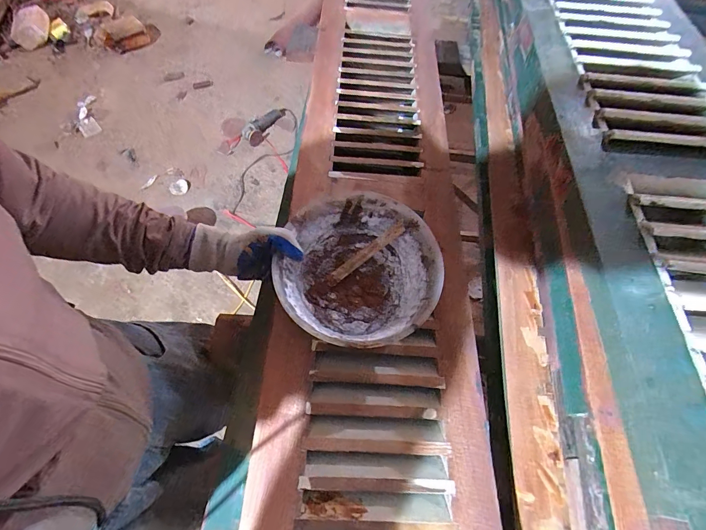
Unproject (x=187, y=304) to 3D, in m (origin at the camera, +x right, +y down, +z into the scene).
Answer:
(-0.640, 0.154, 1.376)

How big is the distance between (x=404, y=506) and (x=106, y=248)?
447mm

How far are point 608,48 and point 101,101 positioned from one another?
2225 mm

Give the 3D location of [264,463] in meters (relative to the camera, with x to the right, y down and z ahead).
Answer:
(-0.102, 0.229, 0.409)

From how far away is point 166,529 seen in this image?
0.45 meters

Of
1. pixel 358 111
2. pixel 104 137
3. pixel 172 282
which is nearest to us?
pixel 358 111

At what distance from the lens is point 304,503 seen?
0.40 meters

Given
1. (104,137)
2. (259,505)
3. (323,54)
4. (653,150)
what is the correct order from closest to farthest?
(259,505)
(653,150)
(323,54)
(104,137)

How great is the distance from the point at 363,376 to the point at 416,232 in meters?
0.21

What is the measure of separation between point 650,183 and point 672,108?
0.16 meters

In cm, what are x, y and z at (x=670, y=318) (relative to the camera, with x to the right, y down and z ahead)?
(29.5, 5.0, 33.0)

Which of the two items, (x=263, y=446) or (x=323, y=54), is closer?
(x=263, y=446)

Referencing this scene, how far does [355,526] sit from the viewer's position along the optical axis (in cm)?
38.3

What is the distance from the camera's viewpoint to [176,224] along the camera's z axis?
423 millimetres

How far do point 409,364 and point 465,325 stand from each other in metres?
0.10

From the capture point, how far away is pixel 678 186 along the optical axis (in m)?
0.43

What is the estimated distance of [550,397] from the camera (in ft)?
1.66

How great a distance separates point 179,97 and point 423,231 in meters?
1.98

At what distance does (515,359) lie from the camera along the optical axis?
53.2cm

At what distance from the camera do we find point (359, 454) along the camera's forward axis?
430 millimetres

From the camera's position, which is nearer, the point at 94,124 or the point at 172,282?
the point at 172,282

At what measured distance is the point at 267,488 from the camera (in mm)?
399

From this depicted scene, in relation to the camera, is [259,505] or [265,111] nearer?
[259,505]
